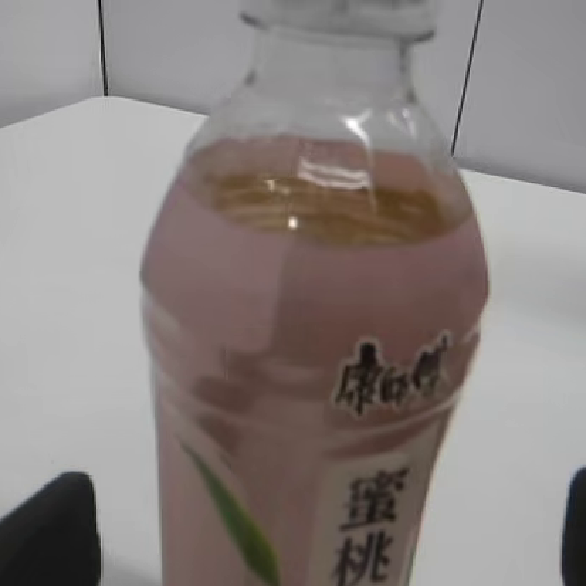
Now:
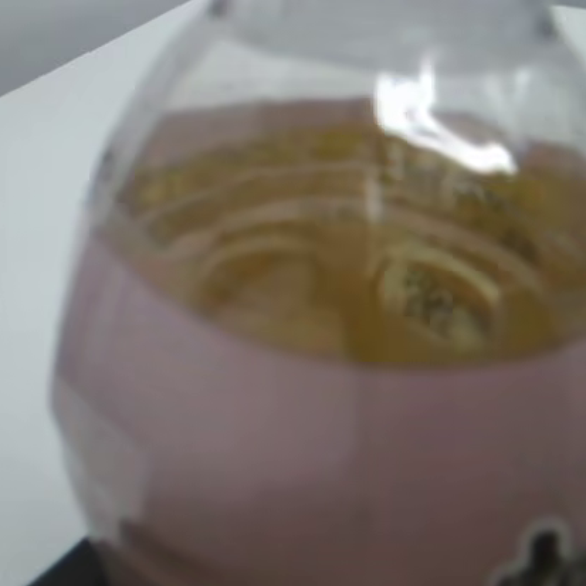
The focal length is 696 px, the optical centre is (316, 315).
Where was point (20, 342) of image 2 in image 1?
out of view
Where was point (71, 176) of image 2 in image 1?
out of view
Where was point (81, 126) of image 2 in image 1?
out of view
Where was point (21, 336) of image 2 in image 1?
out of view
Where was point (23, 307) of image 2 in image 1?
out of view
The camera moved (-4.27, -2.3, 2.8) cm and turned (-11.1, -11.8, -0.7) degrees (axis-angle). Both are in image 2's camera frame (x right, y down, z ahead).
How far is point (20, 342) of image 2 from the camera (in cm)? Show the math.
In image 1: out of view, so can't triangulate
Estimated depth ~ 26.9 cm
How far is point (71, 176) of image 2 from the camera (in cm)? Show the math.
In image 1: out of view, so can't triangulate
Estimated depth ~ 35.5 cm
